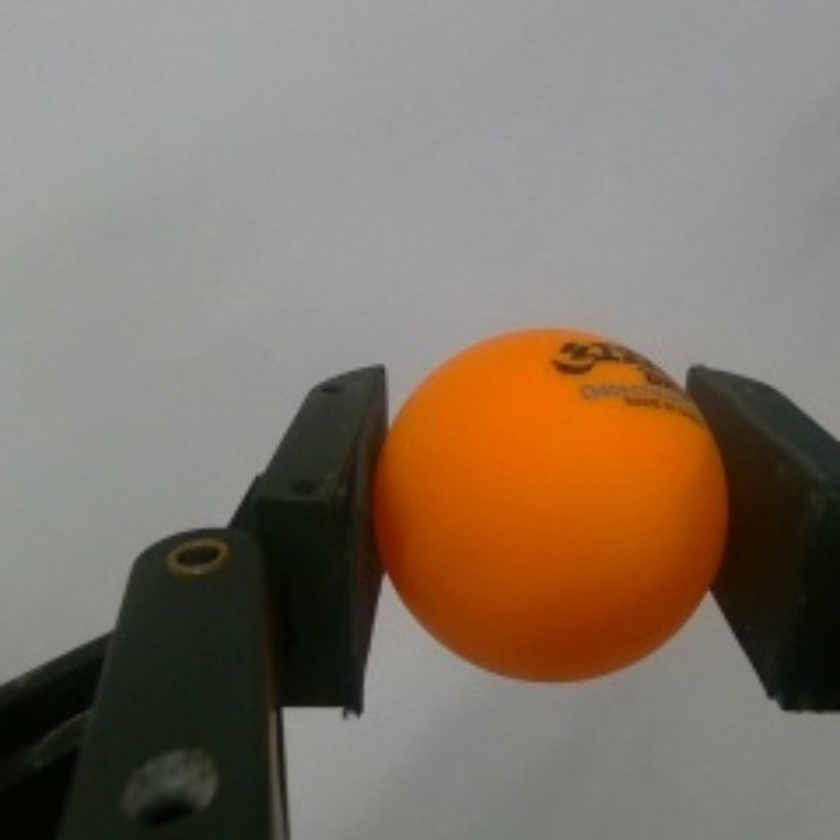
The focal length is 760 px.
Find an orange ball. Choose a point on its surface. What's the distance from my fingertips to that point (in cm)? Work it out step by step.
Where the fingertips would meet: at (526, 433), depth ~ 11.2 cm
Orange ball: at (547, 470), depth ~ 8.1 cm
Forward = object depth - fingertip depth = 8.1 - 11.2 = -3.1 cm
Right of the fingertips ~ 0.0 cm
Down from the fingertips ~ 0.3 cm
Straight-line distance = sqrt(forward**2 + right**2 + down**2) = sqrt((-3.1)**2 + 0.0**2 + 0.3**2) = 3.1 cm
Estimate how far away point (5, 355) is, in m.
0.222
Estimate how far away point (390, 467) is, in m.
0.090
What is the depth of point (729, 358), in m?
0.260
